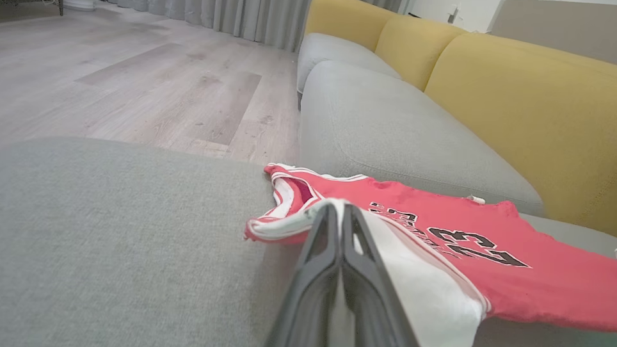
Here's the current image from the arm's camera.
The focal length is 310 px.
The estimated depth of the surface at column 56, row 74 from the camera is 144 cm.
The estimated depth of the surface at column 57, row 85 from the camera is 136 cm.
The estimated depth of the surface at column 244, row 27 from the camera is 340 cm.
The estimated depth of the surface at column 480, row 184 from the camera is 66 cm.
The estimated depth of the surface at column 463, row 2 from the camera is 199 cm.
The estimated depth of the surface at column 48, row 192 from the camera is 30 cm.
